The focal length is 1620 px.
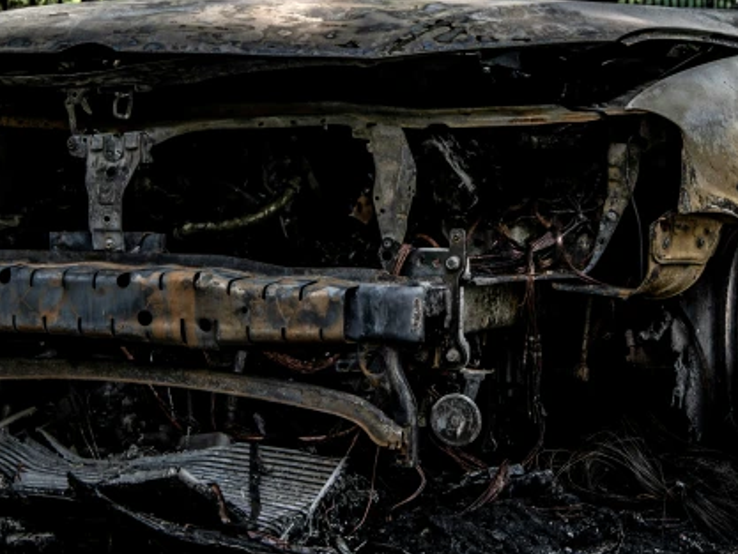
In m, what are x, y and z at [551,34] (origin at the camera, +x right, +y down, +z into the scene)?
(0.42, -0.56, 3.73)

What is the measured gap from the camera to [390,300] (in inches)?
141

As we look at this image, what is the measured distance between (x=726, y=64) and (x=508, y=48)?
2.51 feet

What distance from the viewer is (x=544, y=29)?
3748mm

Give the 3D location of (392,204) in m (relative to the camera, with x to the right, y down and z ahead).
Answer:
(0.05, -0.17, 3.86)

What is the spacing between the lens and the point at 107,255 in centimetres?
402

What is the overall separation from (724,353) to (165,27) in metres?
1.67

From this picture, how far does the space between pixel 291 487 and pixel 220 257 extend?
581 millimetres

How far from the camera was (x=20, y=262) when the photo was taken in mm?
4041

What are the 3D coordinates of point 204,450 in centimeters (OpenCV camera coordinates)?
(-40, 42, 393)

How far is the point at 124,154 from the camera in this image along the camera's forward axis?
4001 millimetres

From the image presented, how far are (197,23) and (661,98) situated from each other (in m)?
1.11

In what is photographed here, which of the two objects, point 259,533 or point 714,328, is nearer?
point 259,533

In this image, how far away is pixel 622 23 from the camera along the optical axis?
3.82 metres

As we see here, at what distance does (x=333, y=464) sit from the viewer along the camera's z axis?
383 centimetres

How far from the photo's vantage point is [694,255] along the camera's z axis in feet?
13.0

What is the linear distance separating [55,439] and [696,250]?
170cm

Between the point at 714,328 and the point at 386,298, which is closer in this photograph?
the point at 386,298

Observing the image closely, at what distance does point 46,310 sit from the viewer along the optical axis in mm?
3843

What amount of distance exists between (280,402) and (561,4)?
3.91ft
